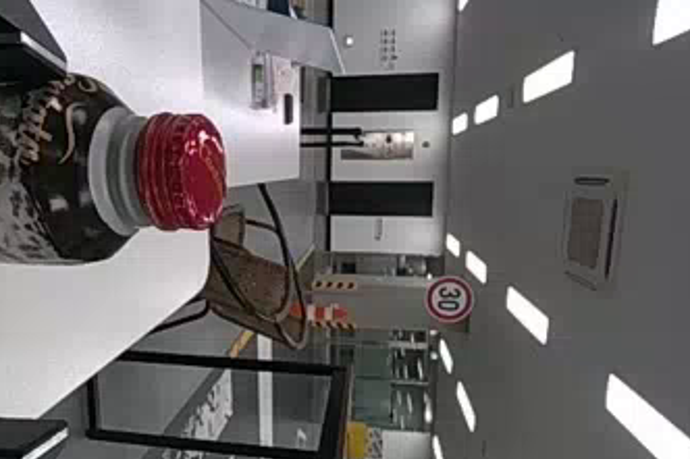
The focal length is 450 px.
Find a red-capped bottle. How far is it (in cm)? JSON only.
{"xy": [48, 171], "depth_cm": 12.7}
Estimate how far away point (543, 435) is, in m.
4.272
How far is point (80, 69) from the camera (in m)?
0.287
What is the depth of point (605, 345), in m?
3.246
